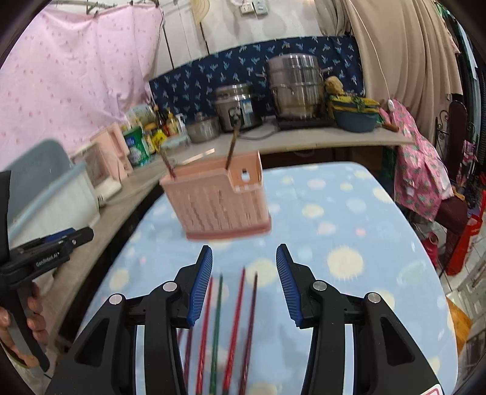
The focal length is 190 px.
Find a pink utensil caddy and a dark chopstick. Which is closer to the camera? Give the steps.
Pink utensil caddy: at (215, 202), depth: about 33.0 cm
Dark chopstick: at (245, 365), depth: about 17.3 cm
Comparison: 17.3 < 33.0
Closer: dark chopstick
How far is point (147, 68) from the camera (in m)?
0.935
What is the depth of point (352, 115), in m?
0.633
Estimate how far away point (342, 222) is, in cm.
33.6
